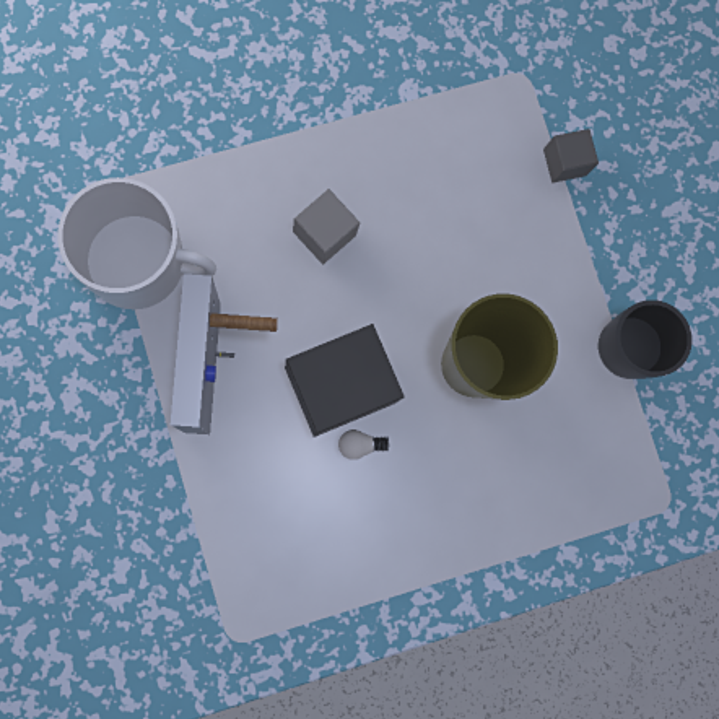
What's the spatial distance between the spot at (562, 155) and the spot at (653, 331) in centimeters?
17.7
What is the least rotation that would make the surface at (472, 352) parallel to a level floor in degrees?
0
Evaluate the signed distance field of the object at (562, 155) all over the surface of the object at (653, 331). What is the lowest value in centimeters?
13.1
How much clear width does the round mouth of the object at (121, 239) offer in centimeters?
8.7
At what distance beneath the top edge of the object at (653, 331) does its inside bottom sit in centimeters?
4.2
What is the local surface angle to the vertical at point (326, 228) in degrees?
90
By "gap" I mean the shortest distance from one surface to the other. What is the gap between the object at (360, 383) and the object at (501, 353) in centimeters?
4.3
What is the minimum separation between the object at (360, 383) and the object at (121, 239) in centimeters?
9.7
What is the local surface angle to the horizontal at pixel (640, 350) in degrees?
0
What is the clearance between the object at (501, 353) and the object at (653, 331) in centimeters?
7.5
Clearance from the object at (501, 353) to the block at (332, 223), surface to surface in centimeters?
12.2
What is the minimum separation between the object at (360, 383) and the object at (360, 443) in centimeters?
0.6
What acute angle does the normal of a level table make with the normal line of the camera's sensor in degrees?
10
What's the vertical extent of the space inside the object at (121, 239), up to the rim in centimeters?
7.7
